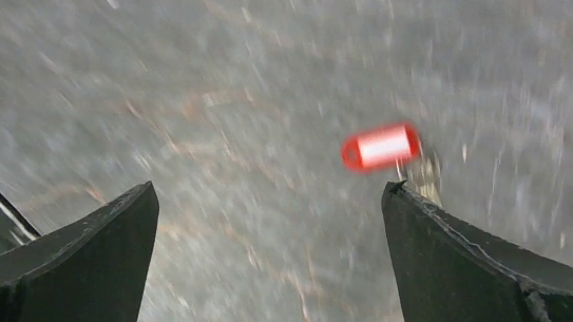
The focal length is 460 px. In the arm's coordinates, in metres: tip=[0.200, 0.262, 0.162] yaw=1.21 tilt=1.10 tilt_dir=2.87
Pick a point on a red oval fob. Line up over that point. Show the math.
Red oval fob: at (380, 148)
Going straight down, the gripper lands at: (313, 214)
Gap right in the picture ≈ 0.043 m
Gap up in the picture ≈ 0.040 m
Picture right, in the arm's axes = (cos(yaw), sin(yaw)) = (cos(1.21), sin(1.21)) = (0.353, 0.936)
Picture up, in the arm's axes = (-sin(yaw), cos(yaw)) = (-0.936, 0.353)
Move = gap right × picture right + gap up × picture up = 0.043 × (0.353, 0.936) + 0.040 × (-0.936, 0.353) = (-0.022, 0.054) m
Goal = tip + move = (0.200, 0.262) + (-0.022, 0.054) = (0.178, 0.316) m
Distance to move = √((-0.022)² + 0.054²) = 0.058 m
Already lined up (within 0.02 m)? 0.058 ≥ 0.02, so no
